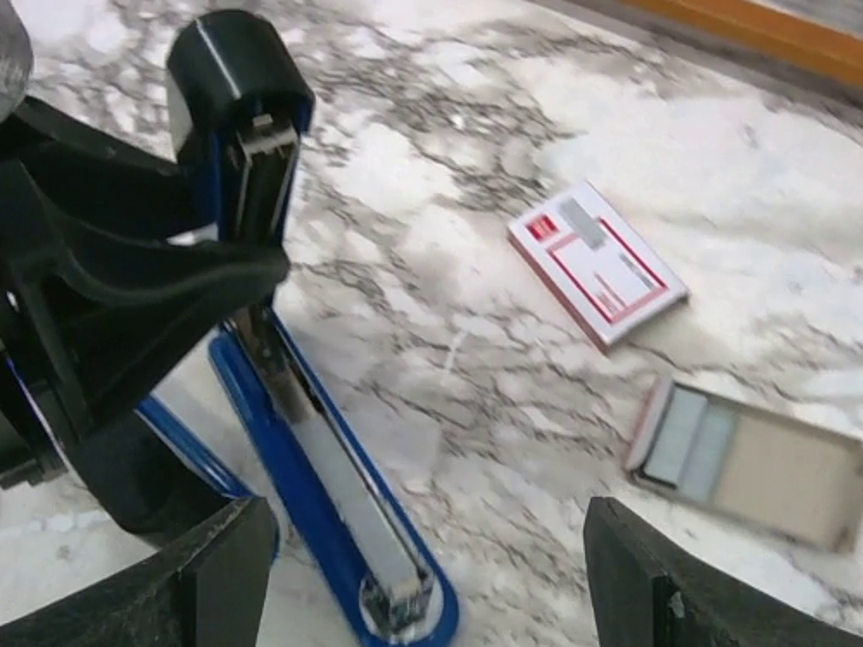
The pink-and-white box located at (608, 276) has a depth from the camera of 290 mm.
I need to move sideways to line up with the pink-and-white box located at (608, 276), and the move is 64 mm to the right.
